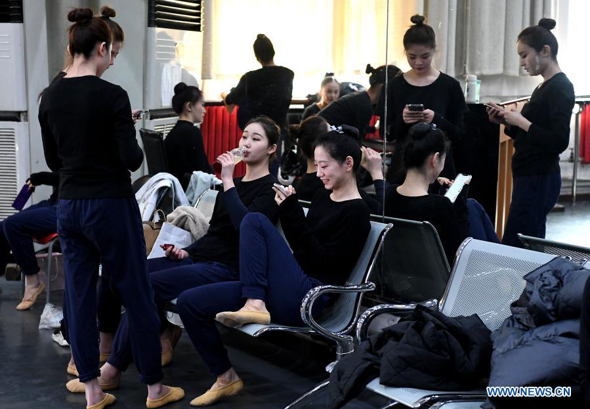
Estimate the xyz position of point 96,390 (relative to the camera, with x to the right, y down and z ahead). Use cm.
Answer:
(-83, 78, 343)

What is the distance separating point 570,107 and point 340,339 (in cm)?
142

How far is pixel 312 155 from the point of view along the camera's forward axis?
449 cm

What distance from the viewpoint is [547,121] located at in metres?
3.61

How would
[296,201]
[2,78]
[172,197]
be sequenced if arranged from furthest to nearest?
[2,78] > [172,197] > [296,201]

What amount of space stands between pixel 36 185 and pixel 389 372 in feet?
10.5

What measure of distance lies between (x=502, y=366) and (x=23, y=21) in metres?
4.62

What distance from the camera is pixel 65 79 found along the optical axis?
10.4ft

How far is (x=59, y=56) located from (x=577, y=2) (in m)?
3.97

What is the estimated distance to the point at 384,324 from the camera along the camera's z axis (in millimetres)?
4020

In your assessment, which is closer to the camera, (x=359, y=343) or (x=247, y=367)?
(x=359, y=343)

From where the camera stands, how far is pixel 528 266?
3.03m

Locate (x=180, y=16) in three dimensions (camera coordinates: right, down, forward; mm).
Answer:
(-869, -1433, 6199)

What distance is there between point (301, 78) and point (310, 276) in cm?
158

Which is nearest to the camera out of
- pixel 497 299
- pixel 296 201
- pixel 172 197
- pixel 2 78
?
pixel 497 299

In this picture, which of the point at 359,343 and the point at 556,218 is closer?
the point at 359,343

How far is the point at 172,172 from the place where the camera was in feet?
18.4

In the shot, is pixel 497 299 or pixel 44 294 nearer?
pixel 497 299

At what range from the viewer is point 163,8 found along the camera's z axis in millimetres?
6465

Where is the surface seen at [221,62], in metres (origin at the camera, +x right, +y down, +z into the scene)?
(-0.48, -0.93, 5.35)

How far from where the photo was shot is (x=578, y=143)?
3590 mm

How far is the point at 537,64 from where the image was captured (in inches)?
142

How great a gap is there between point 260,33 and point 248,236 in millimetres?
1960
